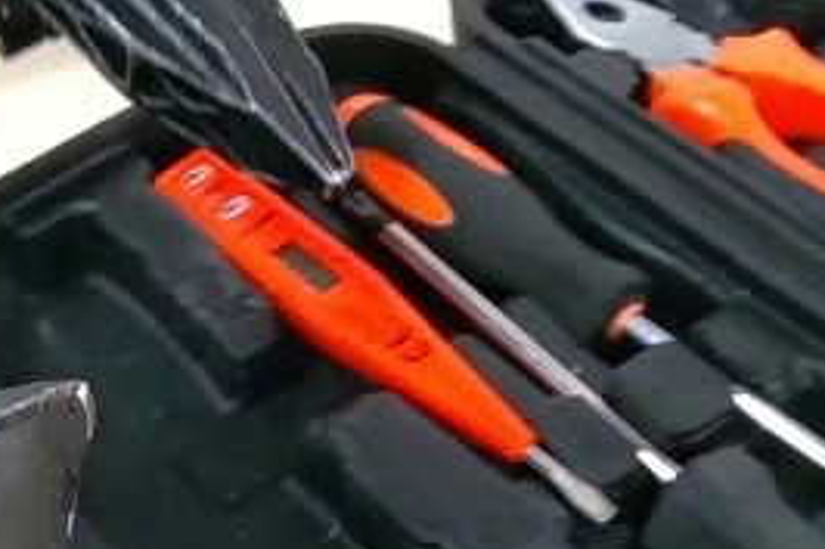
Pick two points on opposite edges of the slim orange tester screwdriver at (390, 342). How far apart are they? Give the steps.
Actual span ≈ 1.5 cm
Edges: (363, 370), (417, 315)
Apparent span = √((417 − 363)² + (370 − 315)²) = 77 px
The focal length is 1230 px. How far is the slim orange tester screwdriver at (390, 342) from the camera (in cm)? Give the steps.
Distance from the camera = focal length × actual span ÷ apparent span = 1230 × 1.5 ÷ 77 = 24.0 cm
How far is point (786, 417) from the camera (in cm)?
22.7
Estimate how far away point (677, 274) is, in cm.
24.5
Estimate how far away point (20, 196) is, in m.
0.253
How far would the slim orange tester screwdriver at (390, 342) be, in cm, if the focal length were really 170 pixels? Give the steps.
Distance from the camera = focal length × actual span ÷ apparent span = 170 × 1.5 ÷ 77 = 3.3 cm
